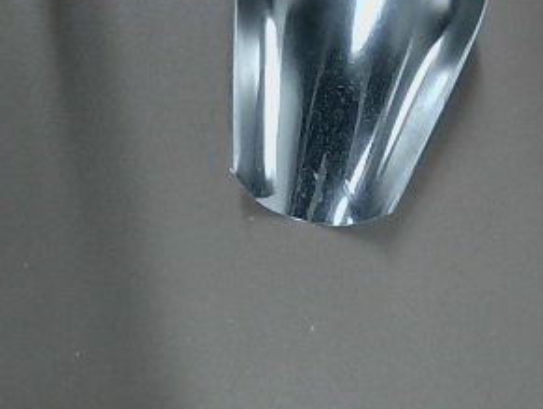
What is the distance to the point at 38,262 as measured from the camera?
0.371 m

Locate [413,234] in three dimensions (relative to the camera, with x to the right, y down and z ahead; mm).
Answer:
(61, 13, 366)

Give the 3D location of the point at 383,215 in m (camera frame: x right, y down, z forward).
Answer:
(0.046, 0.005, 0.353)

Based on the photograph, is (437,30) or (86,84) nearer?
(437,30)

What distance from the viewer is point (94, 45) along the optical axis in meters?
0.371

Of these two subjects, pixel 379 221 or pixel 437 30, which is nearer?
pixel 437 30

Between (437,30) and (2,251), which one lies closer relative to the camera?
(437,30)

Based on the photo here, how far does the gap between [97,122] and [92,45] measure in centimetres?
3.2

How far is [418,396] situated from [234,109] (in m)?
0.145

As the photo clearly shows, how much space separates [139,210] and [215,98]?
58 mm

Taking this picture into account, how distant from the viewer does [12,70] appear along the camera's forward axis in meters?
0.372

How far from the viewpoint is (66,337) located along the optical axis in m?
0.370

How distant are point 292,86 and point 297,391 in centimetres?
12.9

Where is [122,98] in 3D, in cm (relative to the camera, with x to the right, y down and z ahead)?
(-6.3, -4.5, 37.1)

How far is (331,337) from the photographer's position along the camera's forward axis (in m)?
0.367

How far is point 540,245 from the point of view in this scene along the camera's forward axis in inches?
14.37

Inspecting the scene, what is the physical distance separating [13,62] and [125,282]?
10.4 centimetres

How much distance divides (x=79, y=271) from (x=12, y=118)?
7.1 centimetres

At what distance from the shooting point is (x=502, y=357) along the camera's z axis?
365 millimetres

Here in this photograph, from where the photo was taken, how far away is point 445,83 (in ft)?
1.135

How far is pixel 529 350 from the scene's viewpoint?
0.365m
